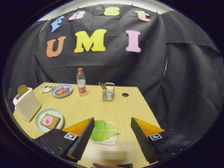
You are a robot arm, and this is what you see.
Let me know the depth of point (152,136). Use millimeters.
60 mm

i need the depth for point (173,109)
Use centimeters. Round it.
52 cm

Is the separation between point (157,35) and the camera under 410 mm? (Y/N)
N

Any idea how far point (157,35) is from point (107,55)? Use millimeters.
660 mm

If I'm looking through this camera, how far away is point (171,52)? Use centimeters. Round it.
53 cm

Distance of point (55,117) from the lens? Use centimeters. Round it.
27 cm

